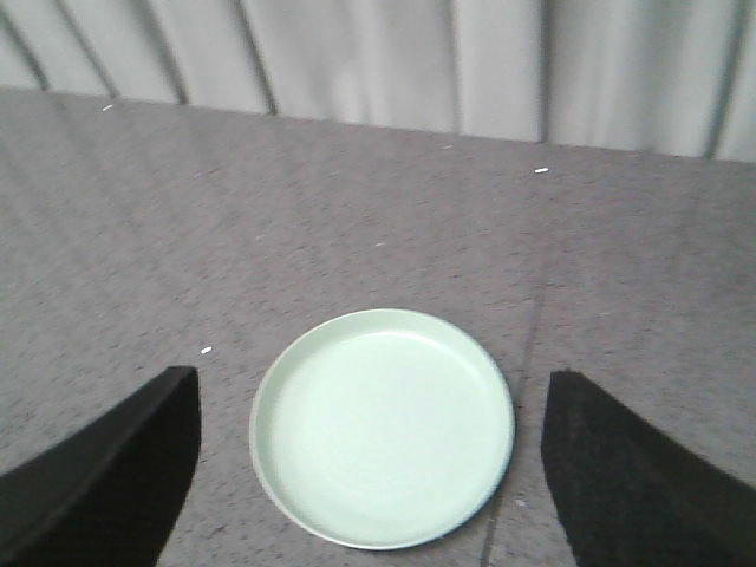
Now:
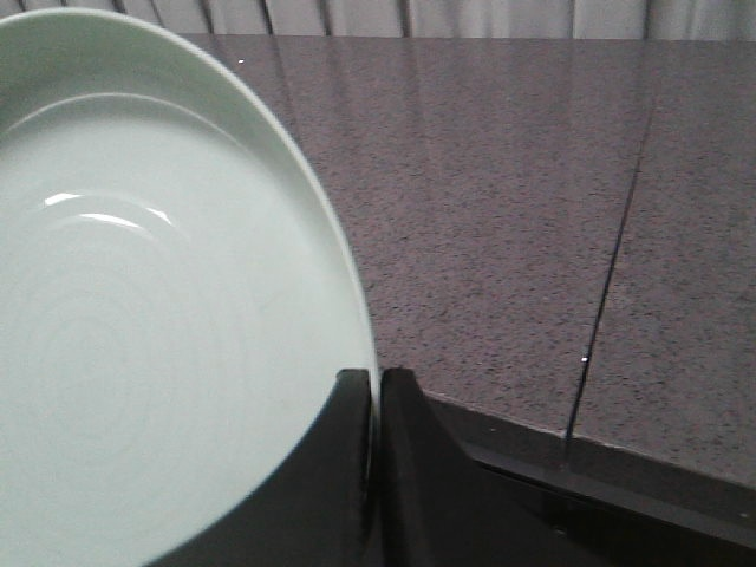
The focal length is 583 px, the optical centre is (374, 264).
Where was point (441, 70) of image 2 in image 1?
[304, 182]
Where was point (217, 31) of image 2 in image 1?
[50, 83]
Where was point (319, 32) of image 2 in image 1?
[170, 99]
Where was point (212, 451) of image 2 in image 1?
out of view
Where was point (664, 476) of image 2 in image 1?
out of view
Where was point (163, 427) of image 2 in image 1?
out of view
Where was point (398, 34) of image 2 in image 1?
[263, 110]
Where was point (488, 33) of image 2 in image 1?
[365, 118]
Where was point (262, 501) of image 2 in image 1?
on the gripper
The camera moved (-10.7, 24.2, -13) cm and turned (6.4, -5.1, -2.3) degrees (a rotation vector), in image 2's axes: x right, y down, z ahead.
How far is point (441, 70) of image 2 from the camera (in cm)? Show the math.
Same point in image 1: (304, 182)
Lens distortion: small
Without the rotation = (304, 182) rotated by (-6.4, 5.1, 2.3) degrees = (359, 246)
Shift in y = 246 - 70 = 176 px
Pixels from centre = 246 - 264 = -18 px
Depth = (focal length * move down - pixels from centre * move ahead) / shift = (583 * 24.2 - (-18) * (-13)) / 176 = (14108.6 - 234) / 176 = 13874.6 / 176 = 78.8 cm
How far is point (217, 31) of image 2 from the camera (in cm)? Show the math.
Same point in image 1: (50, 83)
Lens distortion: small
Without the rotation = (50, 83) rotated by (-6.4, 5.1, 2.3) degrees = (128, 148)
Shift in y = 148 - 31 = 117 px
Pixels from centre = 148 - 264 = -116 px
Depth = (focal length * move down - pixels from centre * move ahead) / shift = (583 * 24.2 - (-116) * (-13)) / 117 = (14108.6 - 1508) / 117 = 12600.6 / 117 = 107.7 cm
